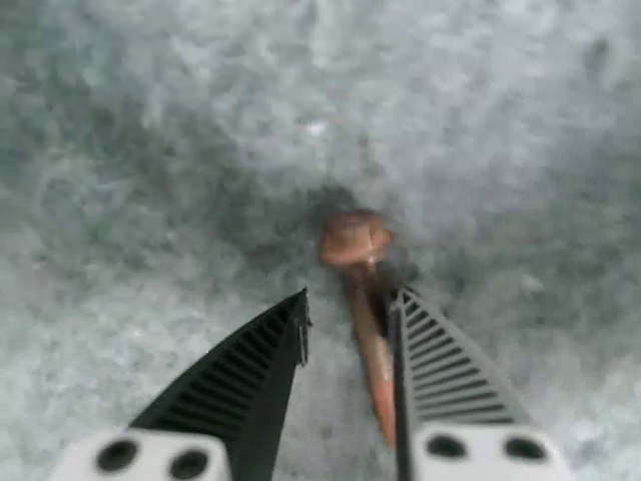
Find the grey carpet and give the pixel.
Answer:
[151,150]

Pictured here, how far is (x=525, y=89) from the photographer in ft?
0.410

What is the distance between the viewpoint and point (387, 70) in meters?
0.122

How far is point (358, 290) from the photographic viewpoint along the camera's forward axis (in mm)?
133

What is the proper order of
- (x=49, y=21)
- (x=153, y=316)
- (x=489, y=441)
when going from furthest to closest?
1. (x=153, y=316)
2. (x=49, y=21)
3. (x=489, y=441)

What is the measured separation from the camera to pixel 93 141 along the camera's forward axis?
0.383 feet

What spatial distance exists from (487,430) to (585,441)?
0.334 ft

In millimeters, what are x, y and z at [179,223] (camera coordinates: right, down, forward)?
(-38, -5, 124)

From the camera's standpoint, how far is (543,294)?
0.138m

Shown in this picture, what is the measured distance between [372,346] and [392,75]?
0.254 ft

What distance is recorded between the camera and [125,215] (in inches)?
4.79

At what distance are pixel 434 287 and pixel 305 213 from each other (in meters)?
0.044

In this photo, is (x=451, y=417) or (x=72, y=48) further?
(x=72, y=48)

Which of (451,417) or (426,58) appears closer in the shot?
(451,417)

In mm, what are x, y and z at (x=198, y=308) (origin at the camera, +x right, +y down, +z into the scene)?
(-35, 19, 130)

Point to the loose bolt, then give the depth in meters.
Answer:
(367, 331), 0.135 meters

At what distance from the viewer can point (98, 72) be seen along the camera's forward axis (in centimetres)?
11.4

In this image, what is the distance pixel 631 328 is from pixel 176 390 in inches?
5.35

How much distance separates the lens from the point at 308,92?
4.78 inches
